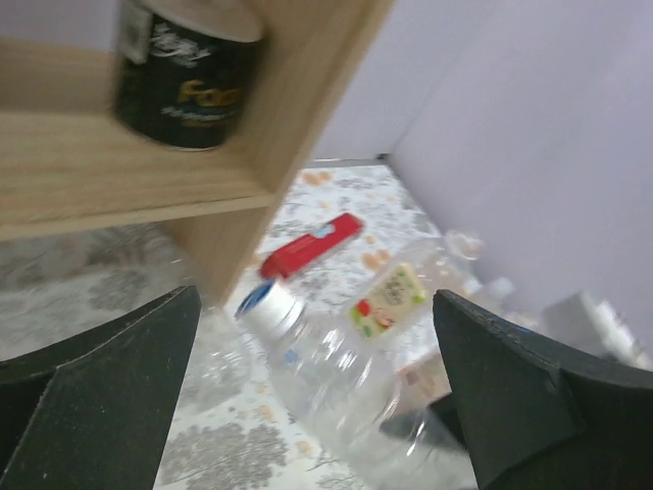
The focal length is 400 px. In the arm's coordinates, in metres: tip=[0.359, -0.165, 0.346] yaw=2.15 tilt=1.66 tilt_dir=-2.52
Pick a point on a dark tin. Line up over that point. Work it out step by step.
Dark tin: pixel (189, 77)
Spot straight below the gripper: below the picture
Error right in the picture ≈ -0.084 m
Error up in the picture ≈ 0.196 m
Picture right, in the arm's axes = (cos(yaw), sin(yaw)) = (cos(2.15), sin(2.15)) = (-0.547, 0.837)
Picture up, in the arm's axes = (-sin(yaw), cos(yaw)) = (-0.837, -0.547)
Move = error right * picture right + error up * picture up = -0.084 * (-0.547, 0.837) + 0.196 * (-0.837, -0.547) = (-0.118, -0.178) m
Goal = tip + move = (0.359, -0.165) + (-0.118, -0.178) = (0.241, -0.343) m
Length of the move = sqrt((-0.118)^2 + (-0.178)^2) = 0.214 m
Lined up before the move (within 0.02 m)? 0.214 >= 0.02, so no
